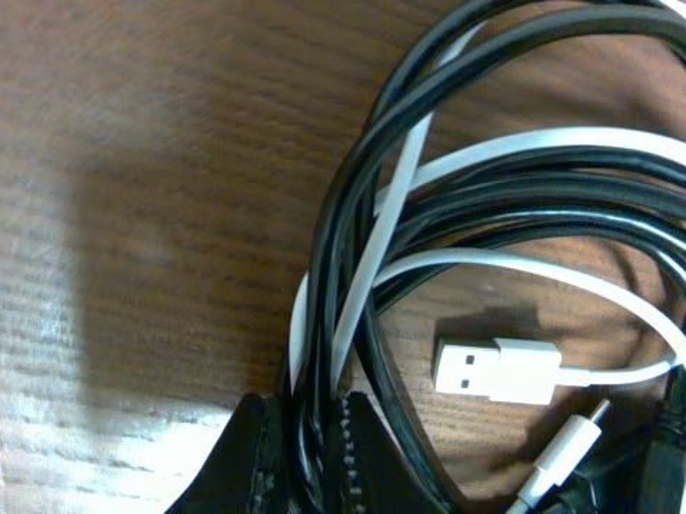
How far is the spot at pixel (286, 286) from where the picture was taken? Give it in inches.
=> About 3.8 in
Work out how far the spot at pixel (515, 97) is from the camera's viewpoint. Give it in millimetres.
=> About 101 mm
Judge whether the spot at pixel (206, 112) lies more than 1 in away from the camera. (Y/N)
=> Y
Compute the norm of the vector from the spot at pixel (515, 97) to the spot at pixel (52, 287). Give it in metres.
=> About 0.102 m
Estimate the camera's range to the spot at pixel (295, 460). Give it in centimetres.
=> About 9.6 cm
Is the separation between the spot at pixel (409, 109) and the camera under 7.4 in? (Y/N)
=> Y
